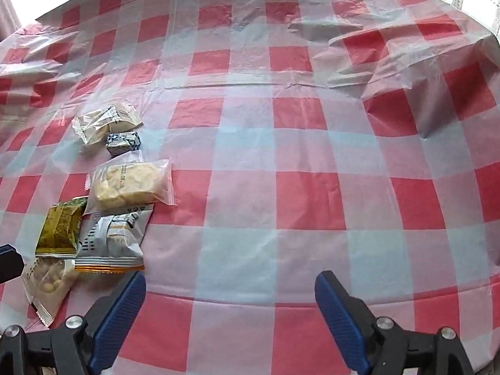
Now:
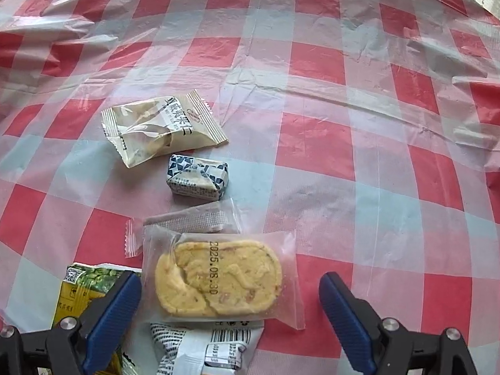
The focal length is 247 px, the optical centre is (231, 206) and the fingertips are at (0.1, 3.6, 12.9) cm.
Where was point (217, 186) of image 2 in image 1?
[130, 143]
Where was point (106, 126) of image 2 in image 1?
[74, 127]
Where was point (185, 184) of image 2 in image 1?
[114, 146]
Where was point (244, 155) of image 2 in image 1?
[151, 128]
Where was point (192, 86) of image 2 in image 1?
[126, 98]
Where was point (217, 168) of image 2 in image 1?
[131, 135]
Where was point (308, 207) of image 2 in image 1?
[184, 145]
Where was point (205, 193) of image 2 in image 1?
[125, 148]
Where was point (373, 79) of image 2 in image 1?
[251, 62]
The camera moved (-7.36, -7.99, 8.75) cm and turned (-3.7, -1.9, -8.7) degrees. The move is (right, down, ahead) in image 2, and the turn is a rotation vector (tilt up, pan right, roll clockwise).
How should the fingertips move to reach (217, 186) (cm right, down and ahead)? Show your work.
Same point in image 1: (130, 143)
Lens distortion: too large to triangulate
Depth by eye: about 13.7 cm
Right of the camera = (x - centre x) * depth / focal length = (217 - 231) * 13.7 / 247 = -0.8 cm
Down from the camera = (y - centre y) * depth / focal length = (186 - 206) * 13.7 / 247 = -1.1 cm
From the fingertips = (right, down, depth) - fingertips = (-0.8, -1.1, 13.7) - (0.1, 3.6, 12.9) = (-0.9, -4.7, 0.8) cm
Is that point where the fingertips would close? no
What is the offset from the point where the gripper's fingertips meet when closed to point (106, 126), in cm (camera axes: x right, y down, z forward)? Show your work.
Same point in image 1: (74, 127)
Lens distortion: too large to triangulate
Depth by eye: about 15.2 cm
Right of the camera: about -8.9 cm
Down from the camera: about -5.6 cm
From the fingertips = (right, down, depth) - fingertips = (-8.9, -5.6, 15.2) - (0.1, 3.6, 12.9) = (-9.0, -9.2, 2.3) cm
Is that point where the fingertips would close? no
